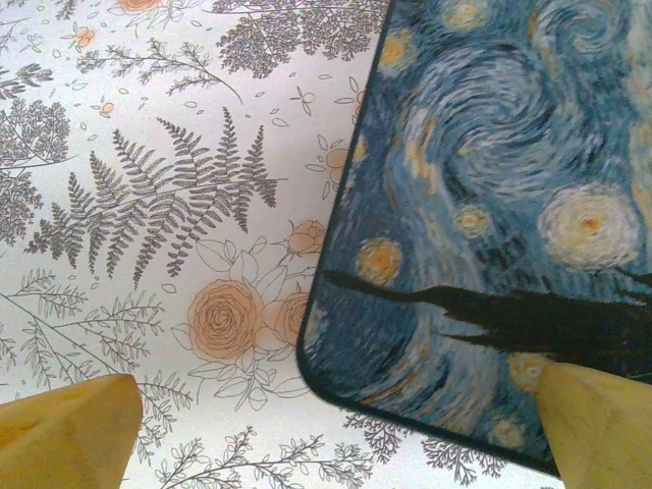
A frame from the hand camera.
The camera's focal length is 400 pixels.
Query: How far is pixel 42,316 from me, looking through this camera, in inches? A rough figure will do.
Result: 9 inches
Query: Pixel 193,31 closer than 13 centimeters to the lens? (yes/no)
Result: no
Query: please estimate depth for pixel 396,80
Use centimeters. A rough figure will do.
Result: 12 centimeters
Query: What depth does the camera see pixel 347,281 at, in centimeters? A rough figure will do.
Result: 11 centimeters
